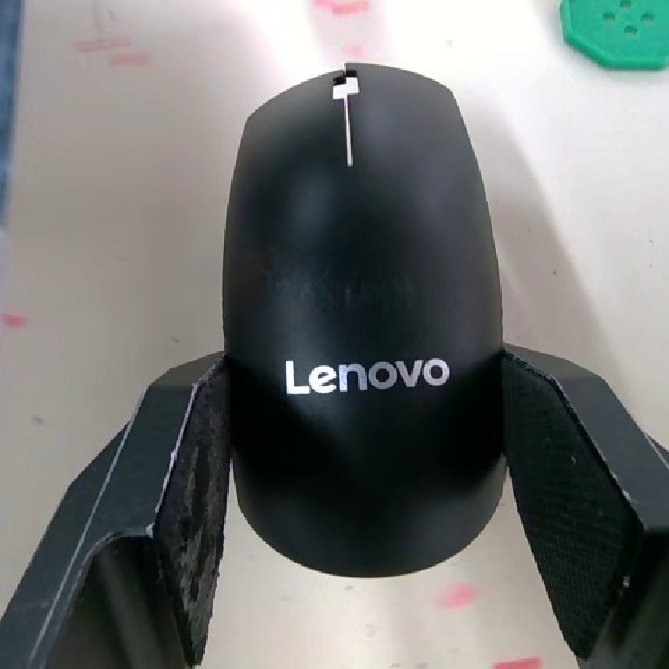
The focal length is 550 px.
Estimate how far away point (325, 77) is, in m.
0.11
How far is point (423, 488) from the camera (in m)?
0.09
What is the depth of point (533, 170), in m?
0.18
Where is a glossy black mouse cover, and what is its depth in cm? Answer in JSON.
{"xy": [365, 331], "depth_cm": 8.7}
